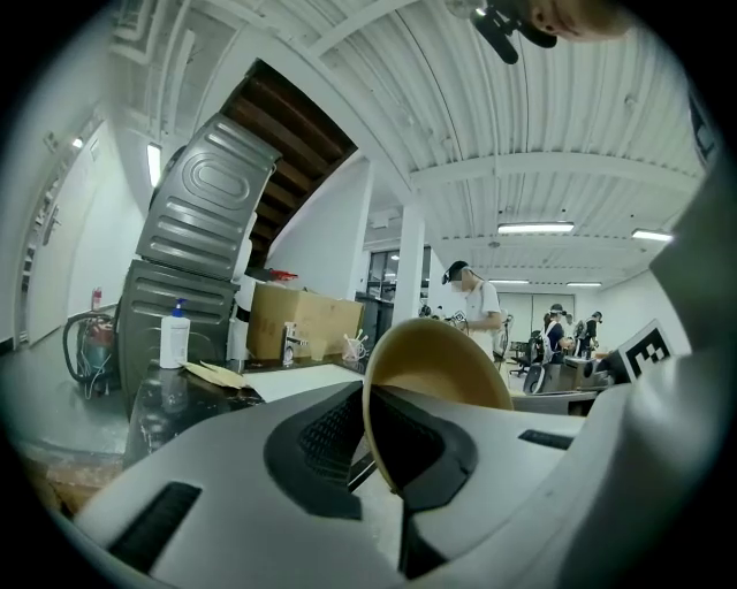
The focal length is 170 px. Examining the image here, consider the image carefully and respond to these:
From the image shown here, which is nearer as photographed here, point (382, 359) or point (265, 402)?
point (382, 359)

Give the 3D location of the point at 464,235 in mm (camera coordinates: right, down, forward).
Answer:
(1927, -1189, 3128)

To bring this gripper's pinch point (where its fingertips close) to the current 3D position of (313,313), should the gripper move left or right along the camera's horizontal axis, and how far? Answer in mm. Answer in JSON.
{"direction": "left", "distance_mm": 283}

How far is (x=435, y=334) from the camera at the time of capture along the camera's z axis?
0.431 ft

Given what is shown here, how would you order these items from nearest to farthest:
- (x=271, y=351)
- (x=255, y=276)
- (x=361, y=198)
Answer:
(x=271, y=351) < (x=255, y=276) < (x=361, y=198)

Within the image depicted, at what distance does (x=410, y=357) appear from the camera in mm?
133

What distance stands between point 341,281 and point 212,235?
0.956 meters

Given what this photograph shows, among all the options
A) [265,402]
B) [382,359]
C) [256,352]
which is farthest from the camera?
[256,352]

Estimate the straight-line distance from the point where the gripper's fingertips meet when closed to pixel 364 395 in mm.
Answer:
25

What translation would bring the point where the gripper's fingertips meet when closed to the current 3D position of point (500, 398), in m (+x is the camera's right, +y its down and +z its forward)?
(0.103, 0.035, 0.003)

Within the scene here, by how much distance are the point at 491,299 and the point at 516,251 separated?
3.240 metres

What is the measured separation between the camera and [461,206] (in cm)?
235.6

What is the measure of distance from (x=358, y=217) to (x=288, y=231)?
1.202m

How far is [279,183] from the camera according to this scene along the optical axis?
158.5 centimetres

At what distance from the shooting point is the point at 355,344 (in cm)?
94.4

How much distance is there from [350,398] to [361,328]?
1.137 m

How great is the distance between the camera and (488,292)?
1.161 metres

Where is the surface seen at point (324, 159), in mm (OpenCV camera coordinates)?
(-475, -1457, 1565)

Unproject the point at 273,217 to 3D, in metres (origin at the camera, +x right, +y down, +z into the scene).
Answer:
(-1.125, -0.910, 1.820)

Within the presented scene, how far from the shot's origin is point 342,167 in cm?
169.1

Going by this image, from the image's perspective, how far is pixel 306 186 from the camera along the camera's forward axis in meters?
1.696

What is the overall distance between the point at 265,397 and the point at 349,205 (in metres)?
1.639

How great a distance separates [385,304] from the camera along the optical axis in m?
2.126

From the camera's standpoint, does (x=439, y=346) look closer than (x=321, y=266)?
Yes

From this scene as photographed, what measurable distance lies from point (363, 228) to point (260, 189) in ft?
2.933

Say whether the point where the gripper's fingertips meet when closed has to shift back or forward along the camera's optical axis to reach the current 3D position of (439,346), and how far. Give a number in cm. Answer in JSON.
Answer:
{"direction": "forward", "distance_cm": 2.4}
